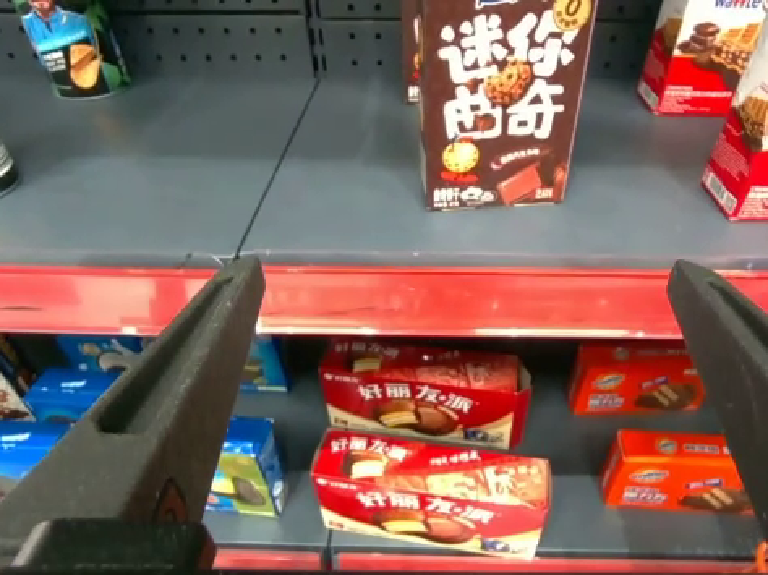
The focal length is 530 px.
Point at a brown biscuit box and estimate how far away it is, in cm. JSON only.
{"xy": [504, 47], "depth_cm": 27.2}
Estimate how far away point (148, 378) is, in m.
0.086
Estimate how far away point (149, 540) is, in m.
0.060
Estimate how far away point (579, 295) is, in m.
0.290
